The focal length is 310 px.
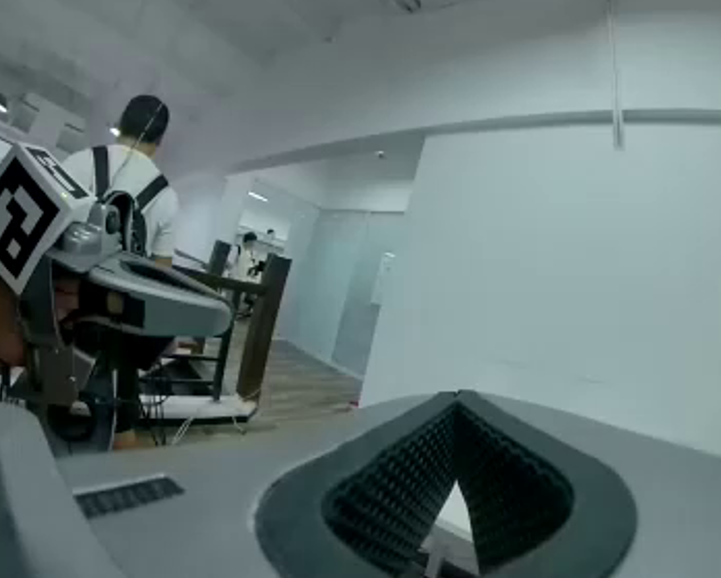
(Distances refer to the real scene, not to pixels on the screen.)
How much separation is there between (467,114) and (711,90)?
1.16 m

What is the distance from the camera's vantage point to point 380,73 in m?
1.99

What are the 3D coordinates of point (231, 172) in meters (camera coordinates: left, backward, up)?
(1.737, -3.966, 1.430)

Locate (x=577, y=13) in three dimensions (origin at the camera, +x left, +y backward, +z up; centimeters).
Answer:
(-105.4, -98.7, 147.1)

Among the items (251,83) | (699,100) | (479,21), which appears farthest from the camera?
(251,83)

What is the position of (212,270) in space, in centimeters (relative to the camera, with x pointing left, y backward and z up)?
(165.0, -354.0, 17.2)

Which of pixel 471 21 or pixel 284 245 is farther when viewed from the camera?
pixel 284 245

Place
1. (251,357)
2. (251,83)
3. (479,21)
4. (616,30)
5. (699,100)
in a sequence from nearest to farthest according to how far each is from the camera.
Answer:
(699,100) → (616,30) → (479,21) → (251,357) → (251,83)

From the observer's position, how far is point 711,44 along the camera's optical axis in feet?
1.66

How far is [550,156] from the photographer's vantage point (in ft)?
3.60

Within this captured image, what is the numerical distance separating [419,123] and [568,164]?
2.960 ft

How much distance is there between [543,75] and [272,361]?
4260mm

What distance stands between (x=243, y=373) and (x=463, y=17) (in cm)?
308.0

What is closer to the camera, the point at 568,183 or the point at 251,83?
the point at 568,183

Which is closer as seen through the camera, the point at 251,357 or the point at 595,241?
the point at 595,241

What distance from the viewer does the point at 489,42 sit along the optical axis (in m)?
1.36

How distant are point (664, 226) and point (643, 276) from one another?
0.684ft

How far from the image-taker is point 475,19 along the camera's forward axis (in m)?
1.47

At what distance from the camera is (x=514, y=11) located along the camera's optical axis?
4.154ft

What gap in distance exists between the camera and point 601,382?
34.15 inches

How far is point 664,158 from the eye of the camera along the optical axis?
0.75 metres

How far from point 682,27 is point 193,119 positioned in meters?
6.78

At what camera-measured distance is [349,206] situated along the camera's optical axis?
16.326 feet
